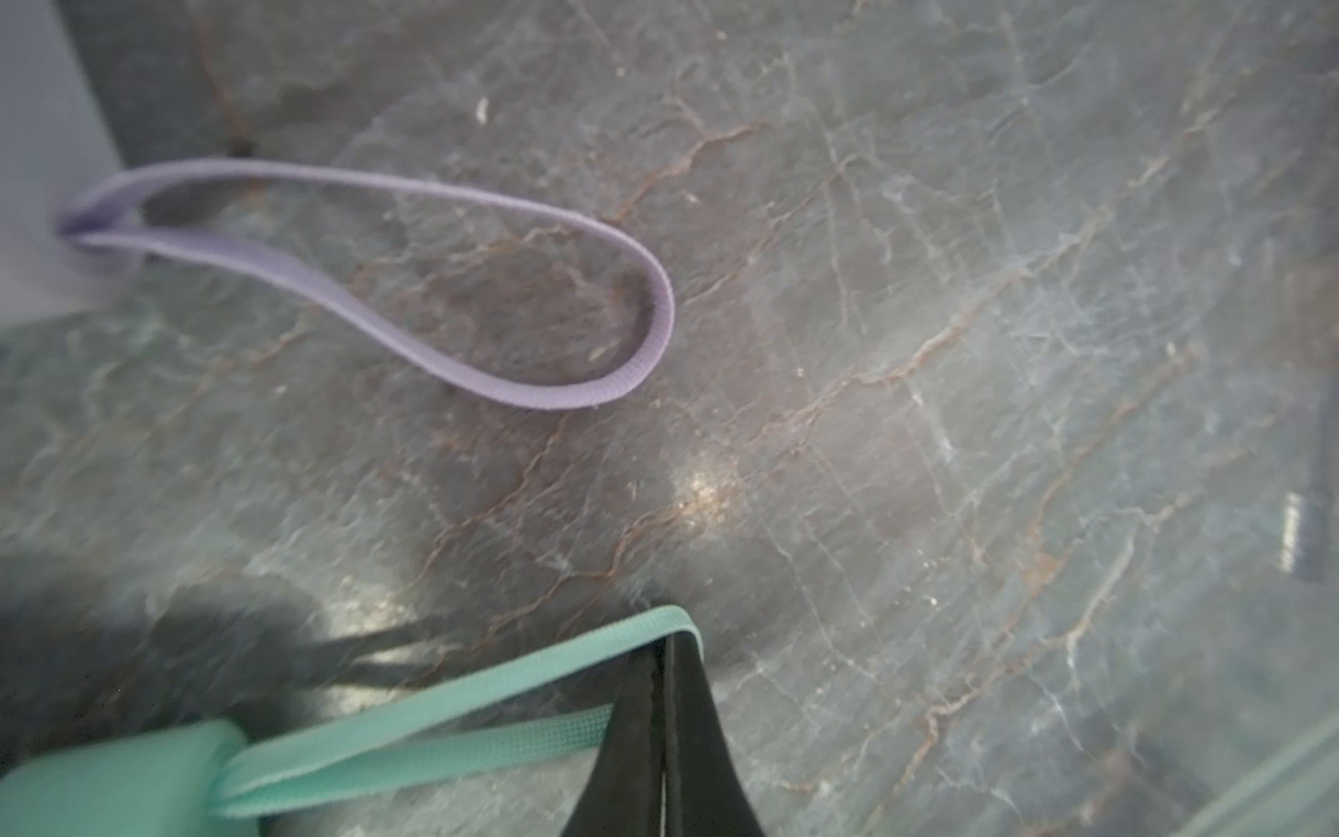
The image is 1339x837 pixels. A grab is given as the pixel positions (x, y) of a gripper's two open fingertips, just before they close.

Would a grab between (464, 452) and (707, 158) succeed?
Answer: Yes

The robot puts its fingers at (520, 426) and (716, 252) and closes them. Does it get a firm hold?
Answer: Yes

